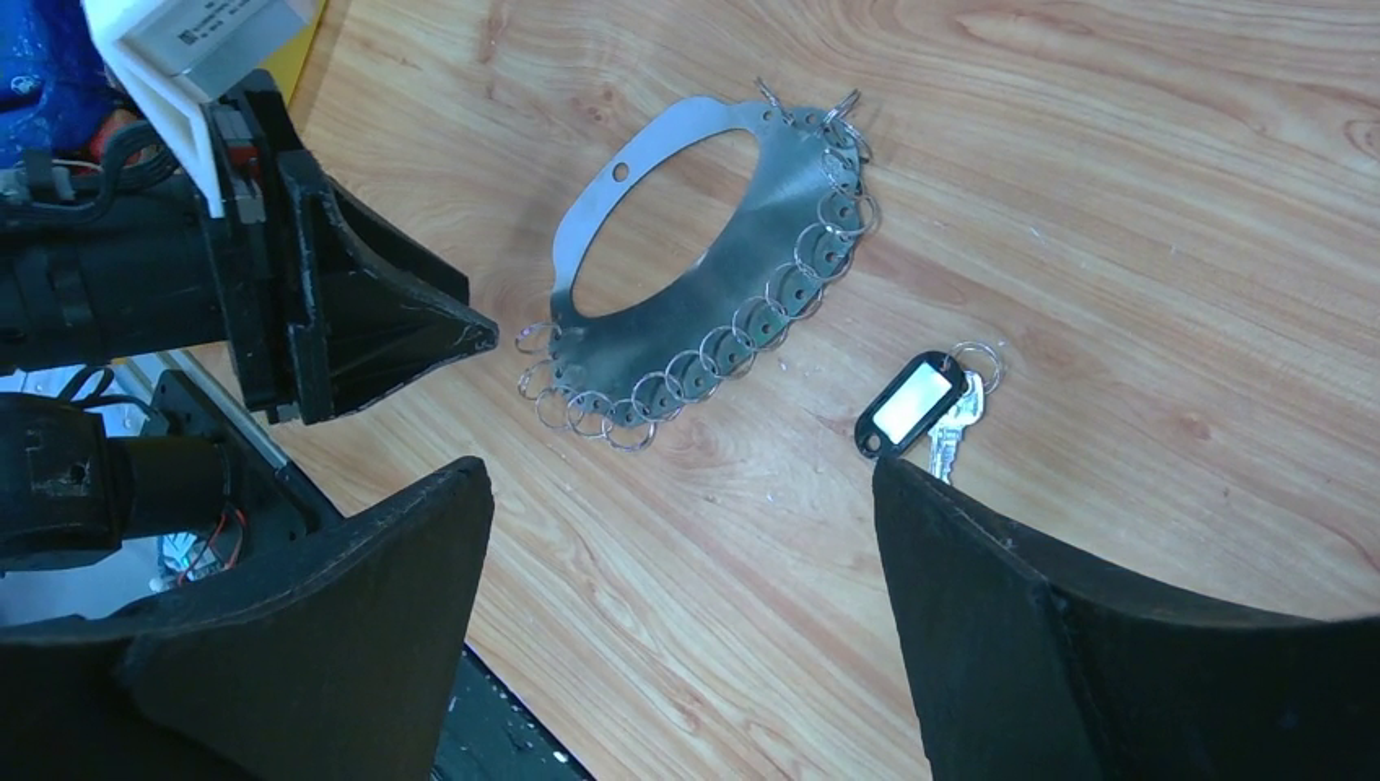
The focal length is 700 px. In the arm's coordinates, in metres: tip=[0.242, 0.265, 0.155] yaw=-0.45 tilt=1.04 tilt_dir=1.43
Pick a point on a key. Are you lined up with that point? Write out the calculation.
Key: at (946, 435)
Going straight down, the gripper lands at: (839, 458)
Error right in the picture ~ 0.040 m
Error up in the picture ~ 0.008 m
Picture right, in the arm's axes = (cos(yaw), sin(yaw)) = (cos(-0.45), sin(-0.45)) = (0.900, -0.435)
Picture up, in the arm's axes = (-sin(yaw), cos(yaw)) = (0.435, 0.900)
Move = error right * picture right + error up * picture up = 0.040 * (0.900, -0.435) + 0.008 * (0.435, 0.900) = (0.039, -0.010) m
Target = tip + move = (0.242, 0.265) + (0.039, -0.010) = (0.281, 0.255) m
Length of the move = sqrt(0.039**2 + (-0.010)**2) = 0.040 m
Lined up (within 0.02 m)? 0.040 >= 0.02, so no
